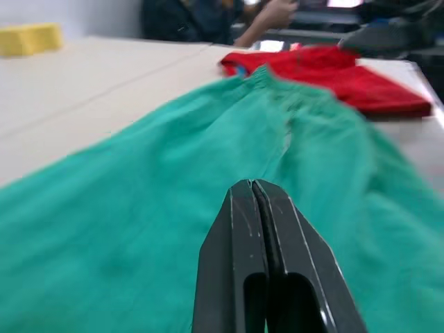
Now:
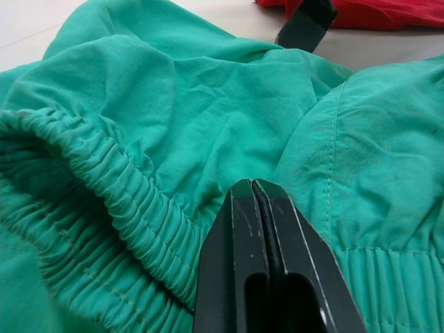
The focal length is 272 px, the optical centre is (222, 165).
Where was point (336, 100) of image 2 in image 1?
hidden
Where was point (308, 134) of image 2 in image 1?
hidden
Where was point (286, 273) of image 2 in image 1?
on the gripper
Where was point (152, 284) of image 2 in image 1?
out of view
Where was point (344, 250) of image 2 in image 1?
out of view
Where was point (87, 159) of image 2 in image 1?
out of view
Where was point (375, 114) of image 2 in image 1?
hidden
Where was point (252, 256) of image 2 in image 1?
on the gripper
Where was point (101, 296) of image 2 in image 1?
out of view
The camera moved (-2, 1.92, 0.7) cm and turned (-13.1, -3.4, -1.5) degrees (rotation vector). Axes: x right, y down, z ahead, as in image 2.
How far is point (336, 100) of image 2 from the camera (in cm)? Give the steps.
Same point in image 1: hidden, so can't triangulate
Depth by eye ≈ 11.1 cm
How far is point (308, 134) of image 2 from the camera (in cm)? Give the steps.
Same point in image 1: hidden, so can't triangulate
Depth by eye ≈ 10.3 cm
